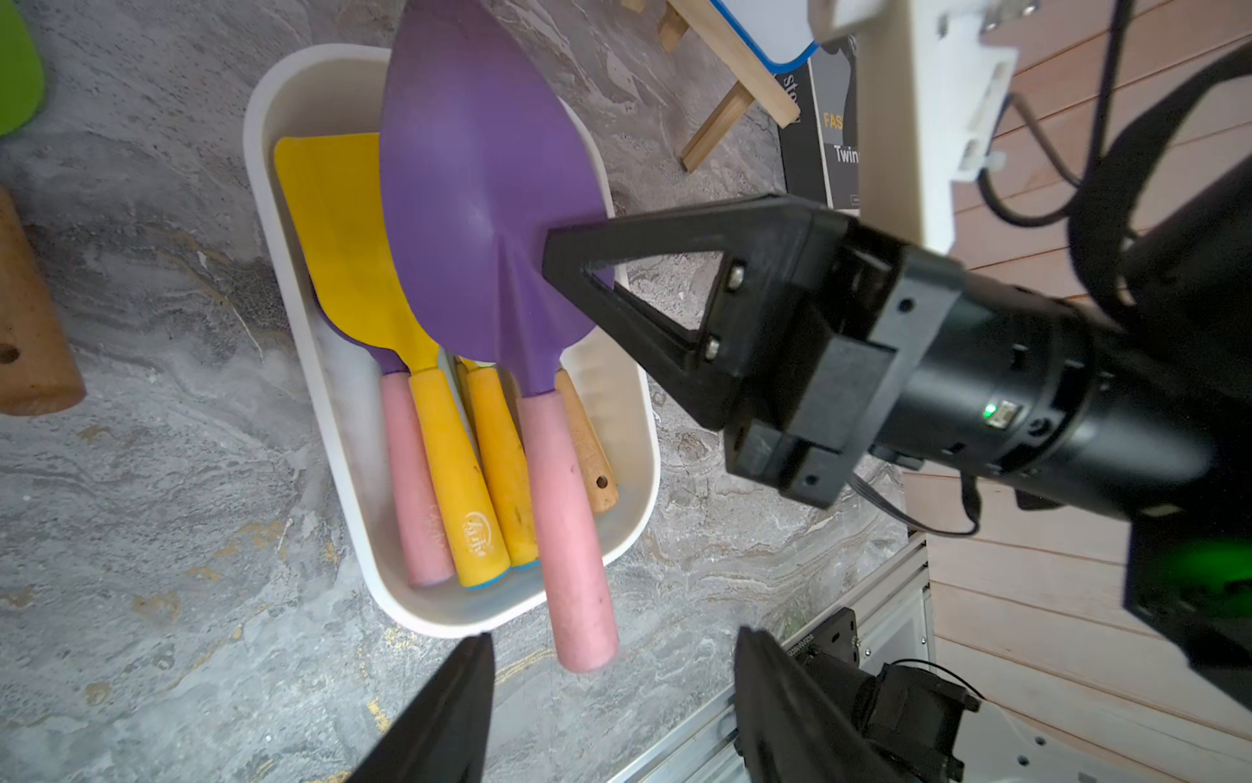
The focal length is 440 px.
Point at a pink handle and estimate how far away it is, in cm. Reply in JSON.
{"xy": [576, 583], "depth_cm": 15.3}
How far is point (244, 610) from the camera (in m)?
0.205
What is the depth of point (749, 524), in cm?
40.8
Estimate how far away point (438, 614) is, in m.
0.200
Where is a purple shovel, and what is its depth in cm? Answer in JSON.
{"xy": [489, 175], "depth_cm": 12.8}
